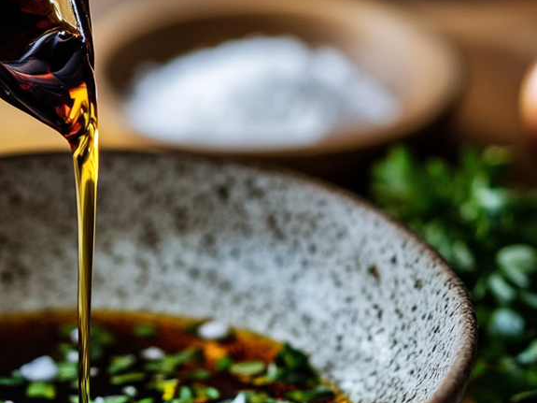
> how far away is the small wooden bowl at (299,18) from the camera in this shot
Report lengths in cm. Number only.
53.2
